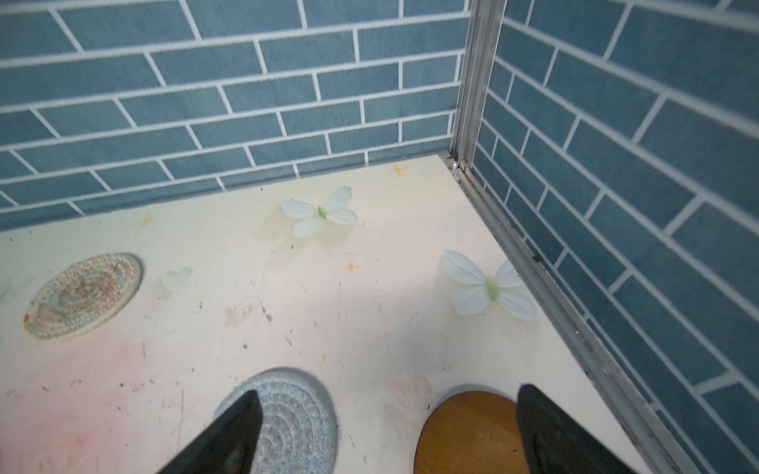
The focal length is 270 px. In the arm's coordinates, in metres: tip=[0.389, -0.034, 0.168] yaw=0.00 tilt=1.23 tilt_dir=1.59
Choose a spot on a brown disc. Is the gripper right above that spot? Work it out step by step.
Brown disc: at (467, 435)
Going straight down, the gripper lands at: (394, 463)
Offset right in the picture ≈ 0.056 m
Offset up in the picture ≈ 0.015 m
Picture right, in the arm's axes = (cos(yaw), sin(yaw)) = (cos(0.00), sin(0.00)) = (1.000, 0.000)
Picture up, in the arm's axes = (-sin(yaw), cos(yaw)) = (0.000, 1.000)
Move = offset right × picture right + offset up × picture up = 0.056 × (1.000, 0.000) + 0.015 × (0.000, 1.000) = (0.056, 0.015) m
Target = tip + move = (0.389, -0.034) + (0.056, 0.015) = (0.445, -0.019) m
Length of the move = √(0.056² + 0.015²) = 0.058 m
Lined up (within 0.02 m)? 0.058 ≥ 0.02, so no
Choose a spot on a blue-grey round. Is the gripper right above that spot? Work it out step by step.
Blue-grey round: at (295, 413)
Going straight down, the gripper lands at: (394, 463)
Offset right in the picture ≈ -0.084 m
Offset up in the picture ≈ 0.031 m
Picture right, in the arm's axes = (cos(yaw), sin(yaw)) = (cos(0.00), sin(0.00)) = (1.000, 0.000)
Picture up, in the arm's axes = (-sin(yaw), cos(yaw)) = (0.000, 1.000)
Move = offset right × picture right + offset up × picture up = -0.084 × (1.000, 0.000) + 0.031 × (0.000, 1.000) = (-0.084, 0.031) m
Target = tip + move = (0.389, -0.034) + (-0.084, 0.031) = (0.305, -0.003) m
Length of the move = √((-0.084)² + 0.031²) = 0.090 m
Lined up (within 0.02 m)? 0.090 ≥ 0.02, so no
